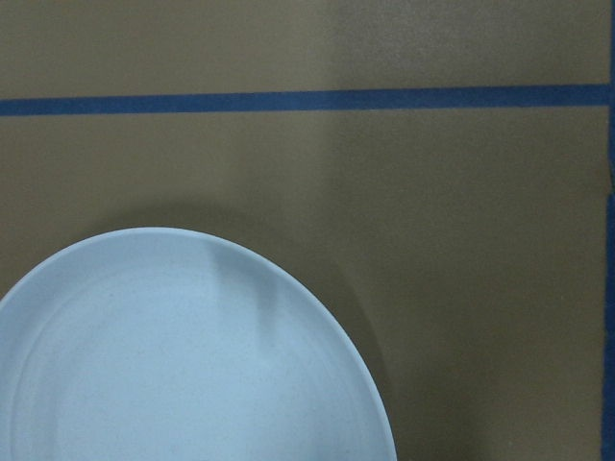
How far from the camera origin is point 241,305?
223 mm

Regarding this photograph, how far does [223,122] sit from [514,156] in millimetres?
147

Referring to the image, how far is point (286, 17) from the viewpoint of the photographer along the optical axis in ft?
0.760

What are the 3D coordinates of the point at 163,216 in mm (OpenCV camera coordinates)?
(-78, -7, 241)

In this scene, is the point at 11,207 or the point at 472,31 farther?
the point at 11,207

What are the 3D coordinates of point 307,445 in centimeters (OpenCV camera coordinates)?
(-0.1, 10.5, 21.6)

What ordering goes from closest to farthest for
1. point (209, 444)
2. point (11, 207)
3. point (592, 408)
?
1. point (592, 408)
2. point (209, 444)
3. point (11, 207)

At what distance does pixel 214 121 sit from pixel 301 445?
17.1 centimetres

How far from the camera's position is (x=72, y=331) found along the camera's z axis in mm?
237

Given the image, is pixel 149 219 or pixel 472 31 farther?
pixel 149 219

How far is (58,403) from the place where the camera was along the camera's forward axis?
0.240 meters

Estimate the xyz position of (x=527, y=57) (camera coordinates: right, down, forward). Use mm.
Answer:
(104, -82, 210)

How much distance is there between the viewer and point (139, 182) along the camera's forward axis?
243 millimetres

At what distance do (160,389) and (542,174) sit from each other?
0.714 feet

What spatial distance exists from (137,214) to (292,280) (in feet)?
0.333

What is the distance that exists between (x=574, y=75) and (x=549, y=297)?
0.104 m

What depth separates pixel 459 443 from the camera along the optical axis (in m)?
0.210

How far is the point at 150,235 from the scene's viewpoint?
21.6cm

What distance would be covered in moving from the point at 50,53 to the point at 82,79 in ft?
0.088

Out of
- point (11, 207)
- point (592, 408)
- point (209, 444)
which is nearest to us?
point (592, 408)

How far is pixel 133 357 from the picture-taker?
23.5 cm

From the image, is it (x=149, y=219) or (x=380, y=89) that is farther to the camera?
(x=149, y=219)

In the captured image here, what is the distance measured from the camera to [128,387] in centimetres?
23.5
